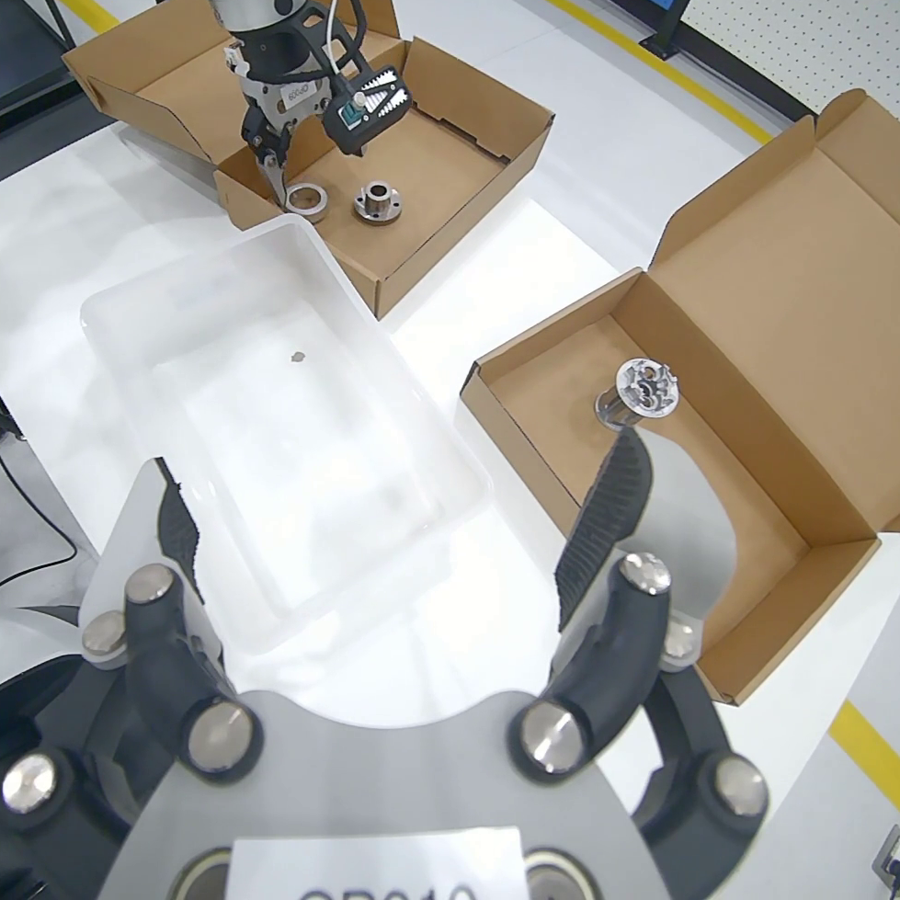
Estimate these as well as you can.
the flange real width	49 millimeters
lens-to-flange distance	480 millimeters
